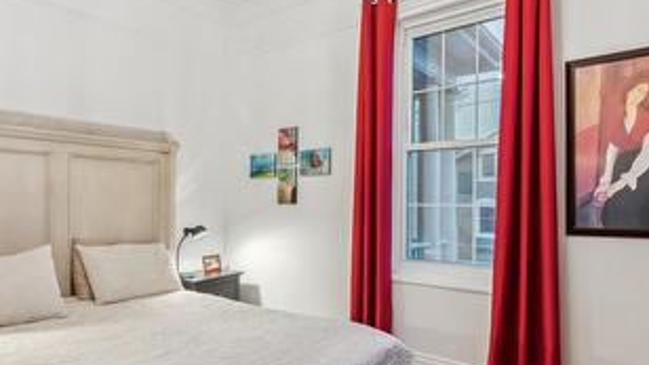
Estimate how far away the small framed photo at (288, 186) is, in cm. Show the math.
Opposite edges: (287, 167), (286, 205)
True size ≈ 29.8 cm
Size in the image = √((287 − 286)² + (205 − 167)²) = 38 px
Focal length ≈ 460 px
Depth = focal length × true size / size in the image = 460 × 29.8 / 38 = 360.7 cm
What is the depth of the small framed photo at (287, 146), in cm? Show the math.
Opposite edges: (288, 126), (287, 165)
True size ≈ 30.7 cm
Size in the image = √((288 − 287)² + (165 − 126)²) = 39 px
Depth = focal length × true size / size in the image = 460 × 30.7 / 39 = 362.1 cm
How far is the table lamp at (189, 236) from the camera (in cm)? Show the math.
Opposite edges: (205, 226), (176, 271)
True size ≈ 40.1 cm
Size in the image = √((205 − 176)² + (271 − 226)²) = 54 px
Depth = focal length × true size / size in the image = 460 × 40.1 / 54 = 341.6 cm
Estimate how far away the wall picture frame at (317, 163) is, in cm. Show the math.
Opposite edges: (299, 162), (331, 162)
True size ≈ 24.7 cm
Size in the image = 331 − 299 = 32 px
Depth = focal length × true size / size in the image = 460 × 24.7 / 32 = 355.1 cm
